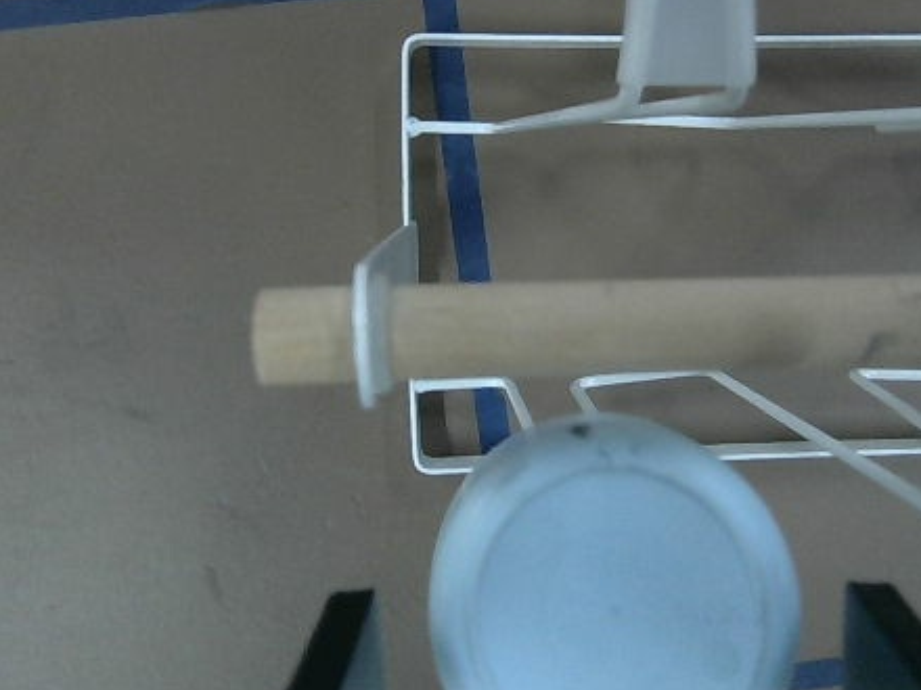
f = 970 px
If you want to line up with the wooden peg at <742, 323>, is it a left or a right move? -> right
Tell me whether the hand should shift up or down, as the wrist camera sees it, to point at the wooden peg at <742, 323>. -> up
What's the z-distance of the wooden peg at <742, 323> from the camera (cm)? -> 13.3
